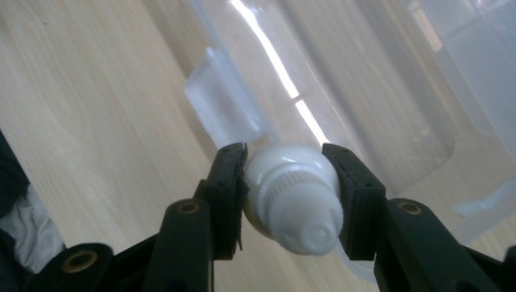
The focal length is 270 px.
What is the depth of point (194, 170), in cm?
26.0
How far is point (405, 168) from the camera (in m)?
0.275
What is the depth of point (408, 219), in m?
0.064
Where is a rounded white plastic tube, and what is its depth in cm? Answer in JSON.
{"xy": [292, 202], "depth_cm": 6.9}
